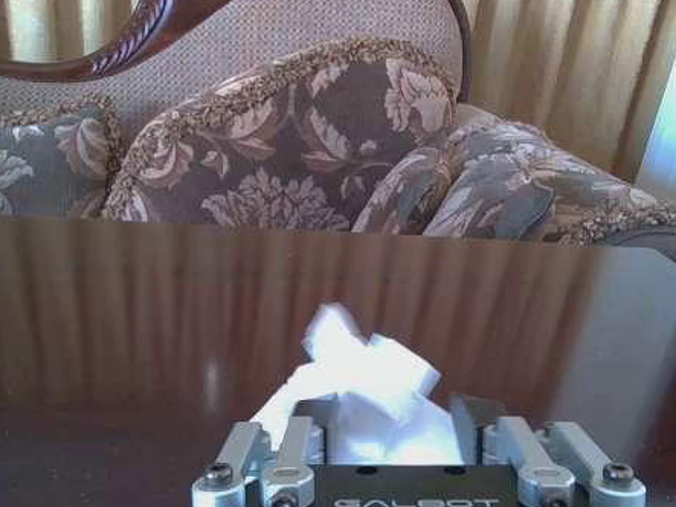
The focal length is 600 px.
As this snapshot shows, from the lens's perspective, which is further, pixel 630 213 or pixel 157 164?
pixel 157 164

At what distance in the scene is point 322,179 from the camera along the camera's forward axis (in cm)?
129.9

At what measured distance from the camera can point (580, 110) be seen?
2283mm

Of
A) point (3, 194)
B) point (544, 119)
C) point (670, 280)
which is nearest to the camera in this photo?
point (670, 280)

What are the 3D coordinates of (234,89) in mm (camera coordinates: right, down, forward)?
(-218, -346, 1285)

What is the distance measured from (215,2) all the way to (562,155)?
88.2cm

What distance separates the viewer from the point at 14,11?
1.835m

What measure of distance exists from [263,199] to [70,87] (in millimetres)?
541

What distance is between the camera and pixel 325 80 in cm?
126.8

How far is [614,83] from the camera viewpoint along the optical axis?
224.3 centimetres

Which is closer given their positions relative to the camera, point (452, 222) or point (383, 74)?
point (452, 222)

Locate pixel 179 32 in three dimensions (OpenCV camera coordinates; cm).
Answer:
(-37.4, -52.1, 144.6)

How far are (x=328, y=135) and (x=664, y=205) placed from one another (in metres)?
0.685

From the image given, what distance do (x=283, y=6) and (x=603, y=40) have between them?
4.492 ft

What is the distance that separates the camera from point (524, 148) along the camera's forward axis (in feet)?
3.811

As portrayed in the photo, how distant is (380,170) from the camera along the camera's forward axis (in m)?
1.308

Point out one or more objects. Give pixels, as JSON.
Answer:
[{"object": "crumpled white paper scrap", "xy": [359, 394]}]

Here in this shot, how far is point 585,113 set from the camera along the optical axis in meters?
2.289
